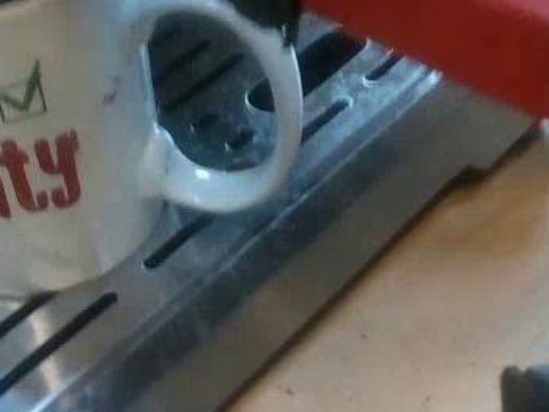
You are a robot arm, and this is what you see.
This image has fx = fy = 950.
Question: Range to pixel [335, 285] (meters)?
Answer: It's about 0.30 m away.

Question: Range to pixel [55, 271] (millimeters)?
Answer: Approximately 261 mm.

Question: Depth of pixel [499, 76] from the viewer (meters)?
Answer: Somewhere near 0.13 m.

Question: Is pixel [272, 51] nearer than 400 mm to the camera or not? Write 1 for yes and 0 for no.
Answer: 1

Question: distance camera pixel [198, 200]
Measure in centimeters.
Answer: It's about 27 cm away.

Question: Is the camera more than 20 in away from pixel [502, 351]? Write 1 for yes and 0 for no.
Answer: 0

